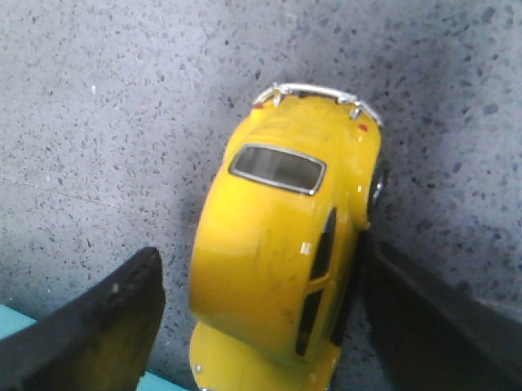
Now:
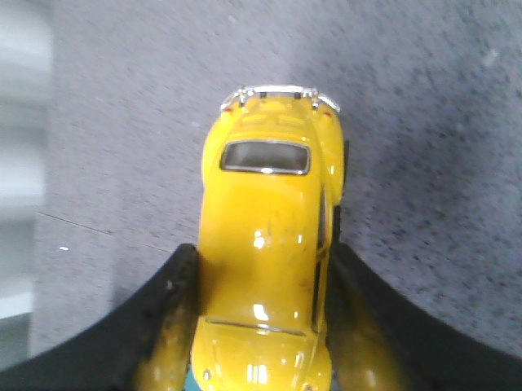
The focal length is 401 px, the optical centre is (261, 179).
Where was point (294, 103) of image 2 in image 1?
moved
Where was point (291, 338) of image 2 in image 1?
moved
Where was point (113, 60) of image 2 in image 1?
out of view
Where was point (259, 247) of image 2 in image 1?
moved
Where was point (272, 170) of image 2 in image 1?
moved
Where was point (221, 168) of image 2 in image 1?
moved
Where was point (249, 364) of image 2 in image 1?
moved
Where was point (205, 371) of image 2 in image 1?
moved
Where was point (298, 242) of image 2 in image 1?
moved
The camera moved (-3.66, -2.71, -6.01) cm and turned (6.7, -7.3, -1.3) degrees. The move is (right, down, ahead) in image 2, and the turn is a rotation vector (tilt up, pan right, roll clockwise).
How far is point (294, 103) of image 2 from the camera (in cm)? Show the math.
Same point in image 1: it moved, so can't triangulate
Estimated depth ≈ 12.4 cm
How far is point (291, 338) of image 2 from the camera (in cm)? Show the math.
Same point in image 1: it moved, so can't triangulate
Estimated depth ≈ 10.0 cm
